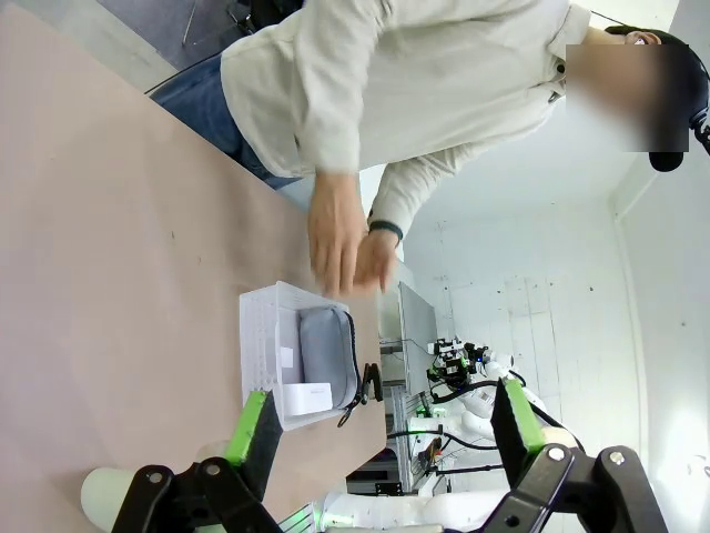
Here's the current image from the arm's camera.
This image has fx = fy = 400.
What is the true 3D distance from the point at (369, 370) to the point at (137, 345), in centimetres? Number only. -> 77.4
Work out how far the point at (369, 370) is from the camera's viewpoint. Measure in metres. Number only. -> 1.090
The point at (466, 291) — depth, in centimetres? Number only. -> 347.9
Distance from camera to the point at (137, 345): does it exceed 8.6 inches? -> yes
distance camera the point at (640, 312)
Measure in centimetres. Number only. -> 280.6
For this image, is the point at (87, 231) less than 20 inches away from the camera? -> yes
